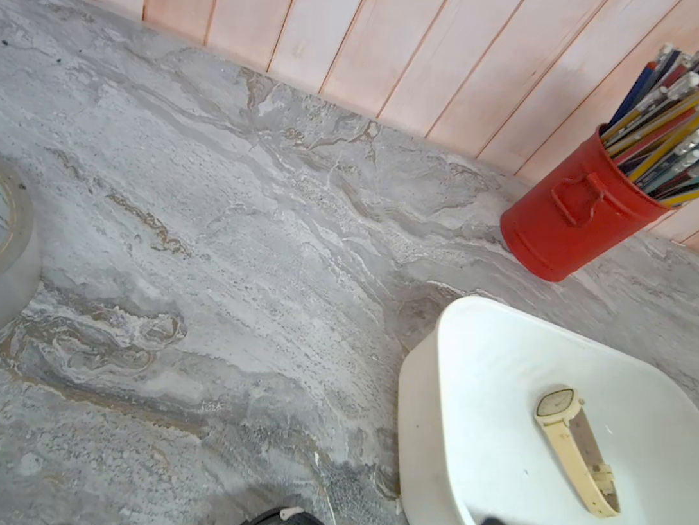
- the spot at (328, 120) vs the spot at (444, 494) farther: the spot at (328, 120)
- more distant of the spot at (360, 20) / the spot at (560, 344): the spot at (360, 20)
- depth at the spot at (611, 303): 519 mm
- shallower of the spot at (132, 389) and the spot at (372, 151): the spot at (132, 389)
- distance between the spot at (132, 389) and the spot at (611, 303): 497 mm
